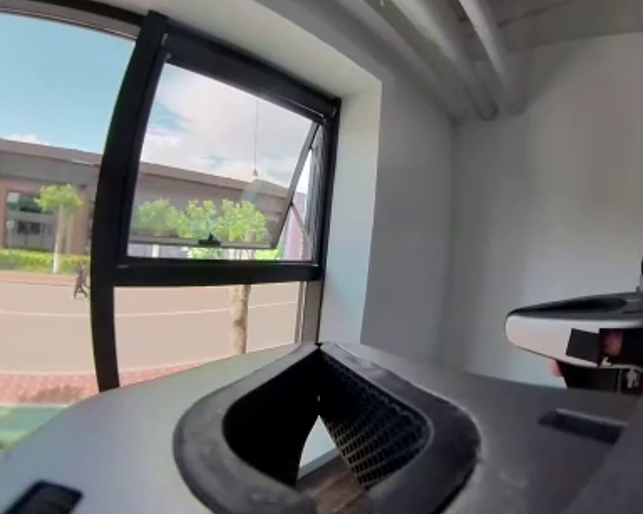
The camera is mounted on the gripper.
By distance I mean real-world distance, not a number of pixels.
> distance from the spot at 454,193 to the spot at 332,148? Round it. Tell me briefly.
They're about 1.1 m apart.
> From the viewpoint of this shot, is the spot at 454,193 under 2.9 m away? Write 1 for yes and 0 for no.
1
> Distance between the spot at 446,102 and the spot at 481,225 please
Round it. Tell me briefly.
Around 0.9 m, point to point.
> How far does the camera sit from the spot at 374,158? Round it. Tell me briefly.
Its depth is about 1.0 m.
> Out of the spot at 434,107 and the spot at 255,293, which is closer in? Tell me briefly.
Closer: the spot at 255,293
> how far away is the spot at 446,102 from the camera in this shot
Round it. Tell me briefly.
About 1.4 m from the camera.
